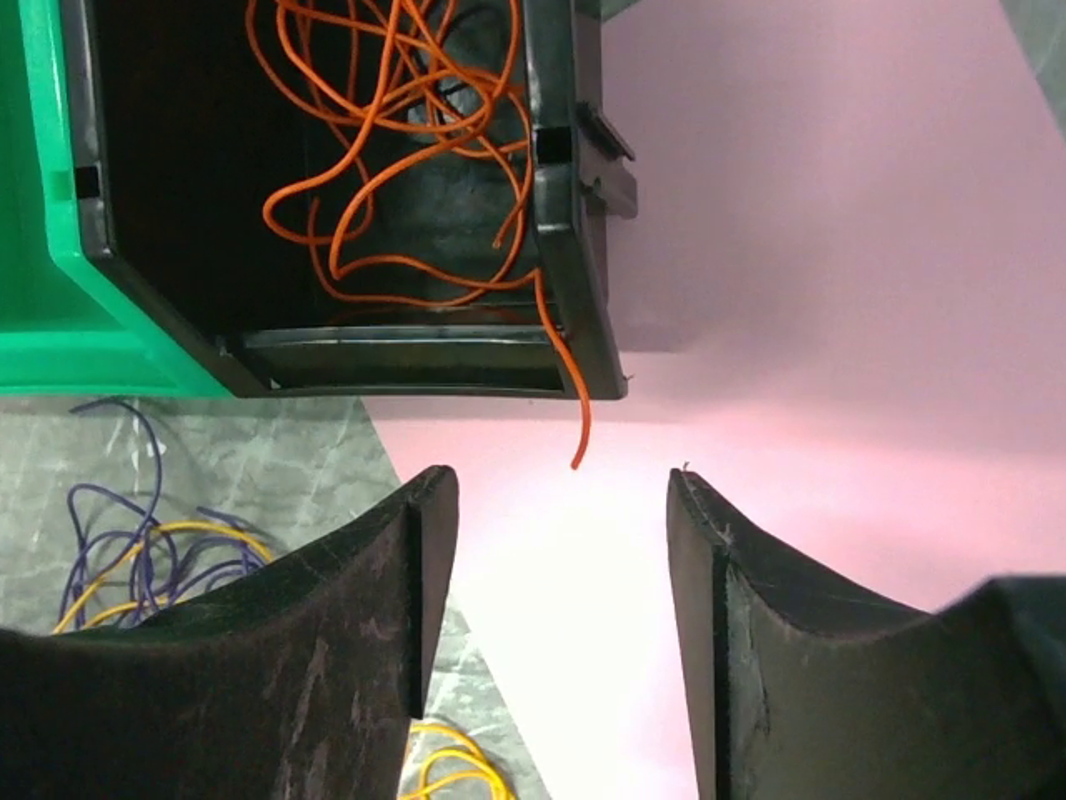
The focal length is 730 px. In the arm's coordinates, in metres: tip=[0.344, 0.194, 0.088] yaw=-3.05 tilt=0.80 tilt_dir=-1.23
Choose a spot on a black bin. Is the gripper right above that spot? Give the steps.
Black bin: pixel (190, 137)
Where the gripper would land: (633, 433)
Offset right in the image ~ -0.109 m
Offset up in the image ~ 0.082 m
Image right, in the arm's axes = (cos(yaw), sin(yaw)) = (cos(-3.05), sin(-3.05)) = (-0.996, -0.091)
Image up, in the arm's axes = (-sin(yaw), cos(yaw)) = (0.091, -0.996)
Move = offset right * image right + offset up * image up = -0.109 * (-0.996, -0.091) + 0.082 * (0.091, -0.996) = (0.116, -0.072) m
Target = tip + move = (0.344, 0.194) + (0.116, -0.072) = (0.460, 0.122) m
Distance to move = sqrt(0.116**2 + (-0.072)**2) = 0.137 m
Lined up (within 0.02 m)? 0.137 >= 0.02, so no
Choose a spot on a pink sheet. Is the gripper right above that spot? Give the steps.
Pink sheet: pixel (896, 367)
Where the gripper would land: (633, 433)
Offset right in the image ~ 0.075 m
Offset up in the image ~ 0.022 m
Image right, in the arm's axes = (cos(yaw), sin(yaw)) = (cos(-3.05), sin(-3.05)) = (-0.996, -0.091)
Image up, in the arm's axes = (-sin(yaw), cos(yaw)) = (0.091, -0.996)
Move = offset right * image right + offset up * image up = 0.075 * (-0.996, -0.091) + 0.022 * (0.091, -0.996) = (-0.073, -0.029) m
Target = tip + move = (0.344, 0.194) + (-0.073, -0.029) = (0.271, 0.165) m
Distance to move = sqrt((-0.073)**2 + (-0.029)**2) = 0.079 m
Lined up (within 0.02 m)? 0.079 >= 0.02, so no
